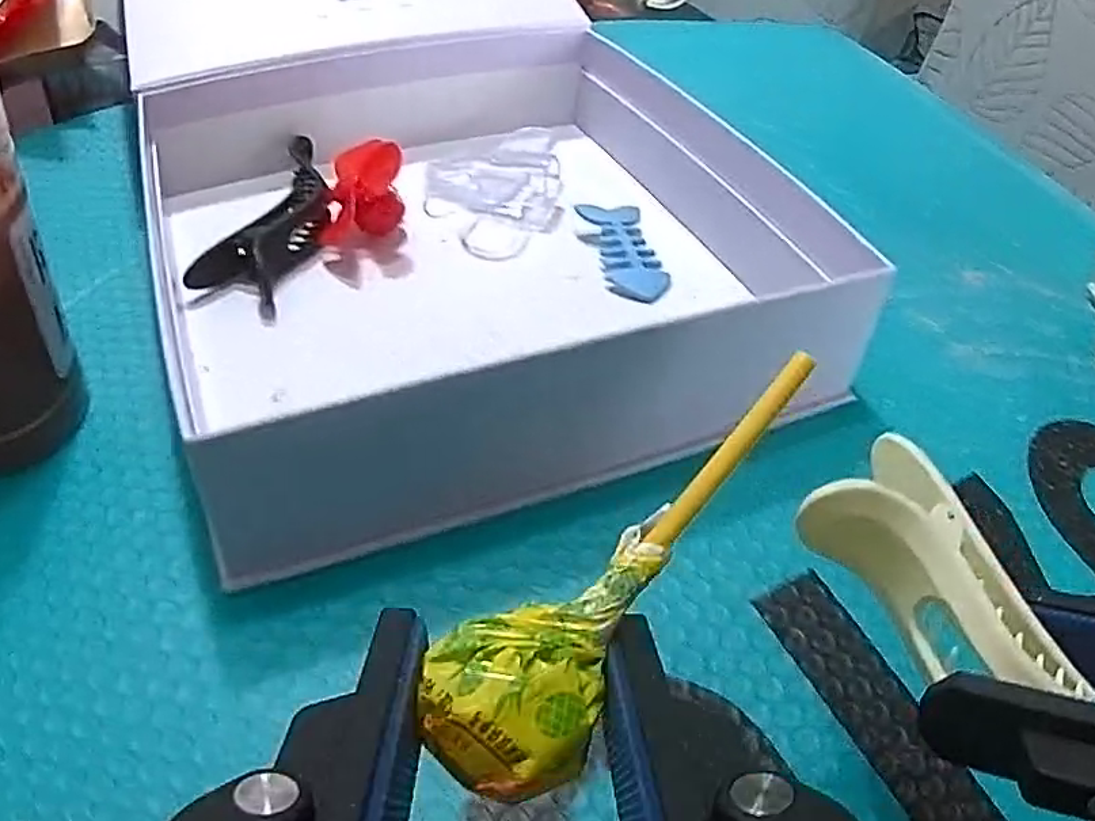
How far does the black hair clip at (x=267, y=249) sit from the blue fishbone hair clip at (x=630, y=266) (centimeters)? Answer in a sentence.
I'd say 14.0 cm.
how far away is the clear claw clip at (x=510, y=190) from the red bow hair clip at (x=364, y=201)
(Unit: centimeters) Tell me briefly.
Somewhere around 7.9 cm.
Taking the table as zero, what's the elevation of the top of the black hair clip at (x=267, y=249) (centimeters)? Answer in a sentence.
It reaches 2.5 cm.
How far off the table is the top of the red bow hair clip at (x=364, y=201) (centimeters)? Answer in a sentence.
Its top is 4.0 cm up.
